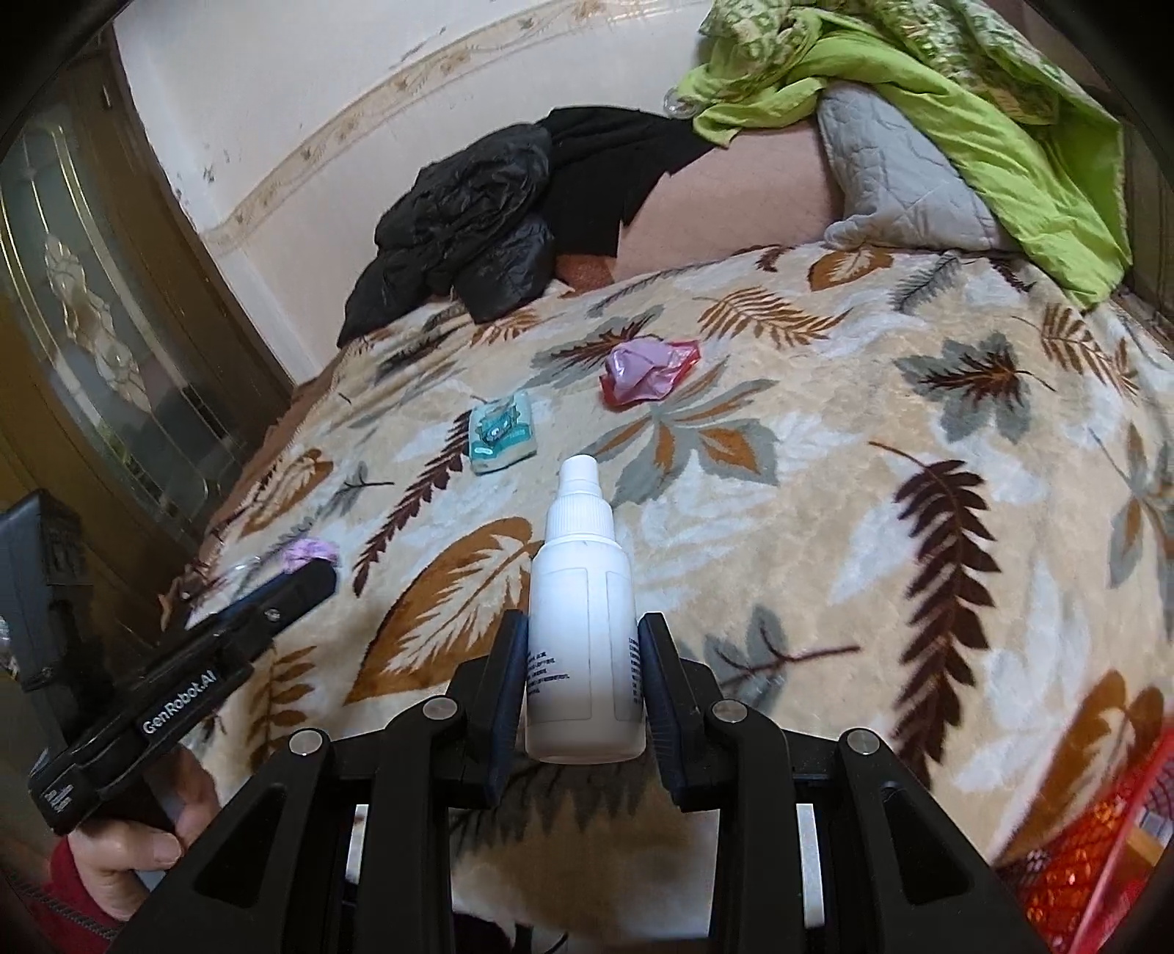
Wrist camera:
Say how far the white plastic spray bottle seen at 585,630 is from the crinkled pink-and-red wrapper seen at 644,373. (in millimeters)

About 259 millimeters.

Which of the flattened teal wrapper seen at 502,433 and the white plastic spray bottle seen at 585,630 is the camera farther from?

The flattened teal wrapper is the farther one.

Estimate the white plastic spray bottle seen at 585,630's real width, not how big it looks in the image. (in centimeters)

roughly 3 centimeters

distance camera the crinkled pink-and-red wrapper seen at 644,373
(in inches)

Close to 13 inches.

